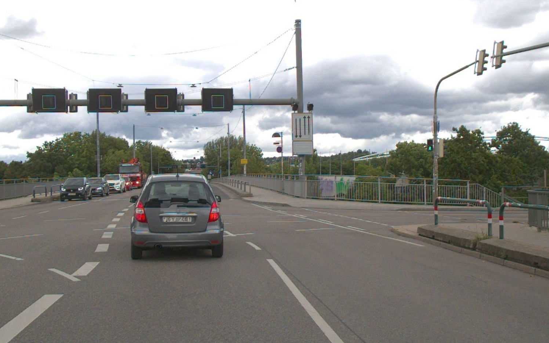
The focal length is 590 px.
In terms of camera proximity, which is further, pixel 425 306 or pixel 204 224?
pixel 204 224

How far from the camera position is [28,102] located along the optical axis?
33.7m

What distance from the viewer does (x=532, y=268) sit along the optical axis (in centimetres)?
986

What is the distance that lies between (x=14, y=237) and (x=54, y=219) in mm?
6816

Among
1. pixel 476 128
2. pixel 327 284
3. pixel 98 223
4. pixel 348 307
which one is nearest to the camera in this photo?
pixel 348 307

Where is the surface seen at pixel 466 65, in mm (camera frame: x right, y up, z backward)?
(8512, 4473, -26575)

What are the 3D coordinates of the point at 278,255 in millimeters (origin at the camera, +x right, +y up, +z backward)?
(74, -1580, -11723)

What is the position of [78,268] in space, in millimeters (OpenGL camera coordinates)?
(-3348, -1589, -10106)

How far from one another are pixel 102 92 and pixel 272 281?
27606 millimetres

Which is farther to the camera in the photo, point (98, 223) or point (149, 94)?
point (149, 94)

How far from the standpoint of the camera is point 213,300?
7.38 m

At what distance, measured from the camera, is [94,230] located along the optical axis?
17207mm

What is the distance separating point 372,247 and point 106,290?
659 centimetres

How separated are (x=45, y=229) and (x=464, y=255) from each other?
12318mm

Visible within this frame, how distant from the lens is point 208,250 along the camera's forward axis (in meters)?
10.9

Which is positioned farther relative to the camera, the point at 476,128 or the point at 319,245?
the point at 476,128

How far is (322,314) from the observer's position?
6.64 meters

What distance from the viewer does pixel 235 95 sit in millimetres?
35136

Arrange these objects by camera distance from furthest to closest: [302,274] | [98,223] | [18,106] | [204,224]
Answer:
[18,106], [98,223], [204,224], [302,274]

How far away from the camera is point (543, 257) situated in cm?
969

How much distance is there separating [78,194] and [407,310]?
36.4 m

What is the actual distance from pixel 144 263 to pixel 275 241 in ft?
14.0

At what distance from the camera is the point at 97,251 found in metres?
12.3
